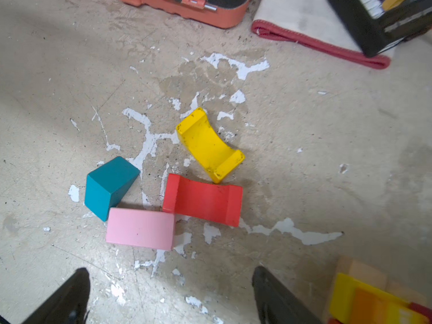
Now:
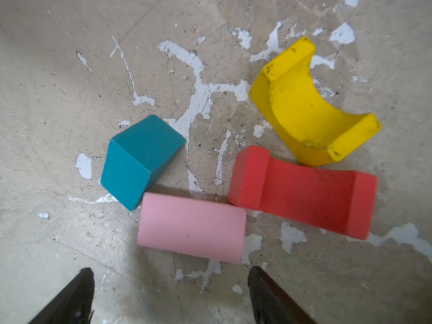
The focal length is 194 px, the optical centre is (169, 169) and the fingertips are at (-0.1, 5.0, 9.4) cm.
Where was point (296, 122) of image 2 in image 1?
[205, 156]
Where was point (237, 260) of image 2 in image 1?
[169, 249]
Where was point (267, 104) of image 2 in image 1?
[186, 146]
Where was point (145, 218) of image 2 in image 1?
[110, 225]
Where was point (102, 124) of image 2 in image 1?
[86, 164]
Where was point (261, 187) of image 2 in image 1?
[174, 200]
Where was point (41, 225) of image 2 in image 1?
[44, 236]
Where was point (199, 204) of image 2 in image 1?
[144, 213]
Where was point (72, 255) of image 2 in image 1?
[65, 256]
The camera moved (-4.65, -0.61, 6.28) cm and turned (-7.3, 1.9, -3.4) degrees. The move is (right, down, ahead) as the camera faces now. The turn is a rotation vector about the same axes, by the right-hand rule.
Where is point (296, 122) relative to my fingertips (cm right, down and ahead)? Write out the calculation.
Match in image 1: (205, 156)
Lens distortion: small
With the camera's turn undone = (205, 156) rotated by (7.3, -1.9, 3.4) degrees = (200, 133)
Shift in x = 200 - 296 = -96 px
Pixels from centre = 200 - 169 = 31 px
Depth = (focal length * move right - pixels from centre * move ahead) / shift = (194 * (-4.65) - 31 * 6.28) / (-96) = (-902.1 - 194.68) / (-96) = -1096.78 / (-96) = 11.4 cm
Right of the camera ~ 7.4 cm
Down from the camera ~ -2.6 cm
From the fingertips = (right, down, depth) - fingertips = (7.4, -2.6, 11.4) - (-0.1, 5.0, 9.4) = (7.5, -7.6, 2.0) cm
Is that point where the fingertips would close? no
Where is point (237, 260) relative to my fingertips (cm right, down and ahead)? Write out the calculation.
Match in image 1: (169, 249)
Lens distortion: small
With the camera's turn undone = (169, 249) rotated by (7.3, -1.9, 3.4) degrees = (159, 221)
Shift in x = 159 - 237 = -78 px
Pixels from centre = 159 - 169 = -10 px
Depth = (focal length * move right - pixels from centre * move ahead) / shift = (194 * (-4.65) - (-10) * 6.28) / (-78) = (-902.1 - (-62.8)) / (-78) = -839.3 / (-78) = 10.8 cm
Right of the camera ~ 3.8 cm
Down from the camera ~ 4.8 cm
From the fingertips = (right, down, depth) - fingertips = (3.8, 4.8, 10.8) - (-0.1, 5.0, 9.4) = (3.9, -0.2, 1.4) cm
Is that point where the fingertips would close? maybe
